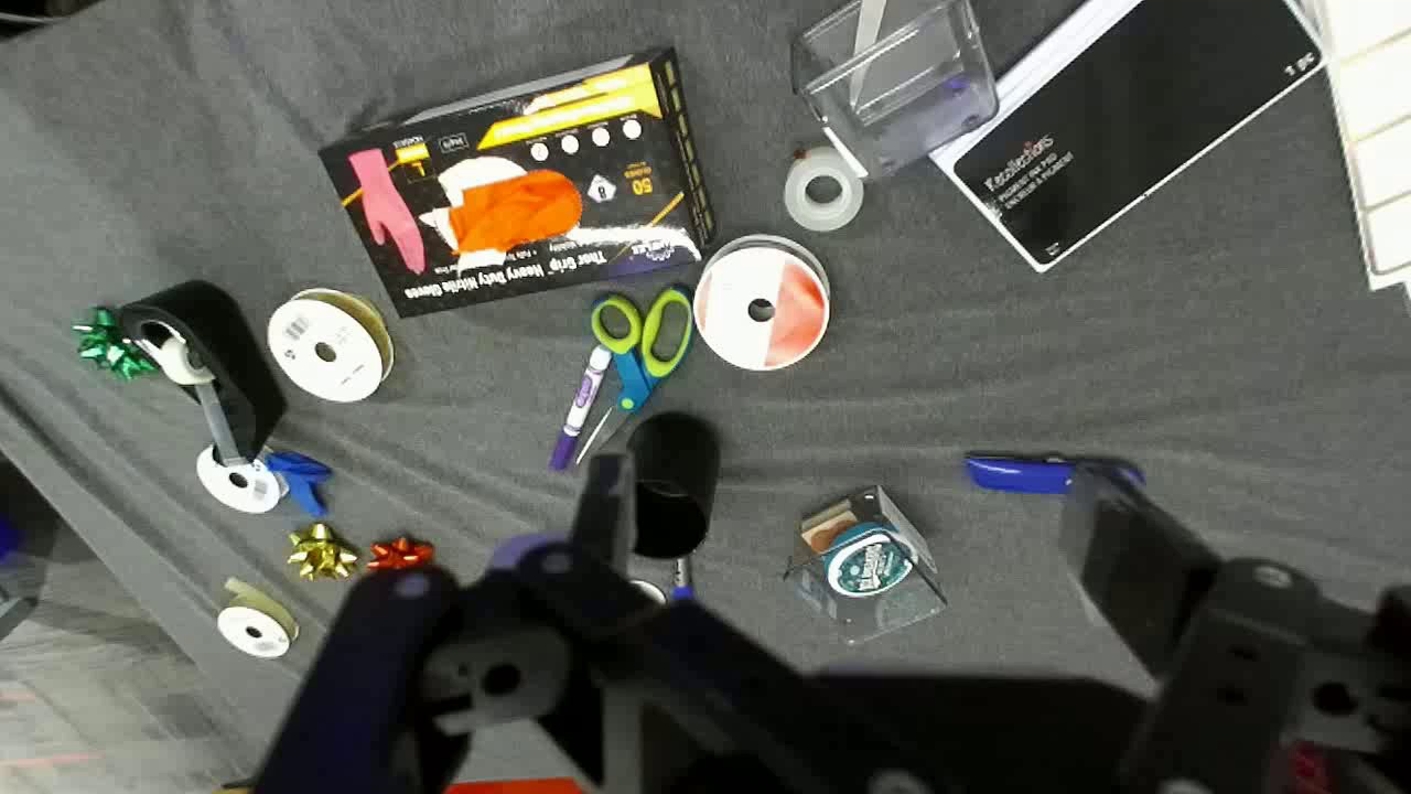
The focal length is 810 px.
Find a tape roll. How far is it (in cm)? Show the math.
Pixel: (822, 216)
Edge pixels: (794, 159), (847, 224)
Size in pixels = √((847 - 794)² + (224 - 159)²) = 84 px
Physical size ≈ 5.9 cm
Depth = focal length × physical size / size in pixels = 810 × 5.9 / 84 = 56.9 cm
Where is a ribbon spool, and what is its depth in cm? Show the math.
Pixel: (761, 280)
Edge pixels: (693, 302), (830, 302)
Size in pixels = 830 - 693 = 137 px
Physical size ≈ 10.2 cm
Depth = focal length × physical size / size in pixels = 810 × 10.2 / 137 = 60.3 cm
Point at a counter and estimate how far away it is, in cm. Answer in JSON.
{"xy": [937, 353], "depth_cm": 63.0}
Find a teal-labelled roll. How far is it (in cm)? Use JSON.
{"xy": [871, 565], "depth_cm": 69.0}
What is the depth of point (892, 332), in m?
0.624
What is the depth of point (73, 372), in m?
0.767
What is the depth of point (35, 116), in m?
0.629
